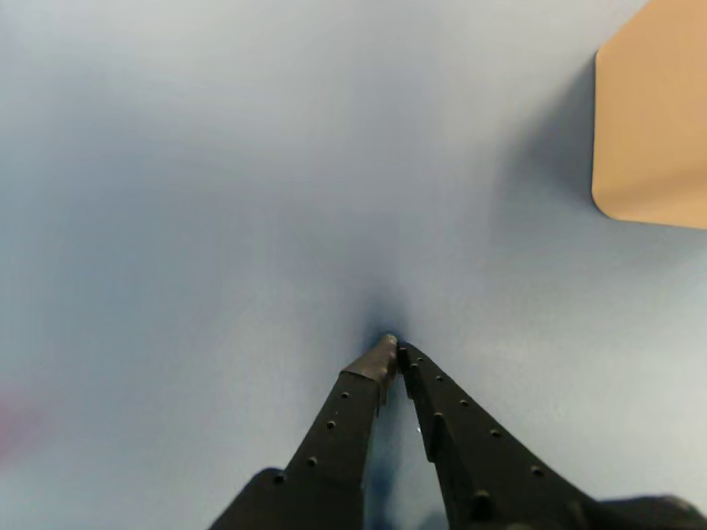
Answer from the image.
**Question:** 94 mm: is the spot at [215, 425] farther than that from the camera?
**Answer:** yes

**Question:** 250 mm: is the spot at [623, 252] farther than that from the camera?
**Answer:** no

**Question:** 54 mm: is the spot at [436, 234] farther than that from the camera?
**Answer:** yes

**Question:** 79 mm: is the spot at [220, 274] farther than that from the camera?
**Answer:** yes

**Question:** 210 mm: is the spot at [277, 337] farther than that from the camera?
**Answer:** no

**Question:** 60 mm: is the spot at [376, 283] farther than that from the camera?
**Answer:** yes

